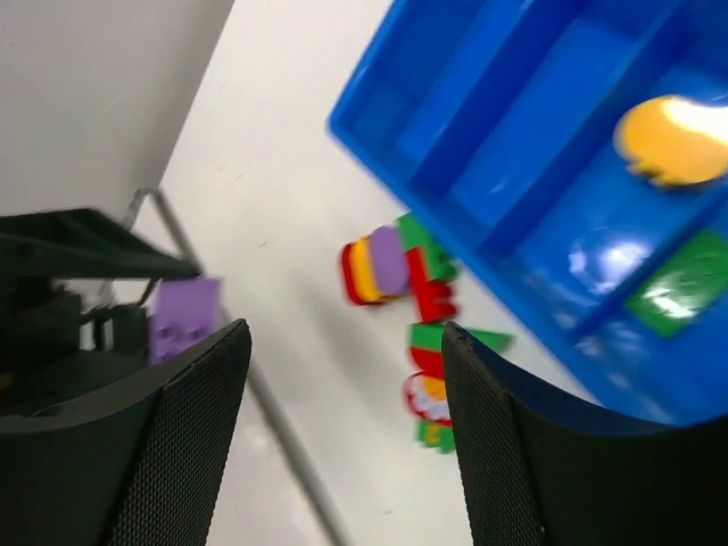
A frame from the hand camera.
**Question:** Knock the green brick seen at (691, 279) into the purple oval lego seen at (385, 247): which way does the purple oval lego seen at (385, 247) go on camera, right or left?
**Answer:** left

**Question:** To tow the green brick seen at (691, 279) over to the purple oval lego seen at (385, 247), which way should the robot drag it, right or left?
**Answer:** left

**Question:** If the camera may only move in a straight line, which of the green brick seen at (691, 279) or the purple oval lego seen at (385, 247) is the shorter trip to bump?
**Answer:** the green brick

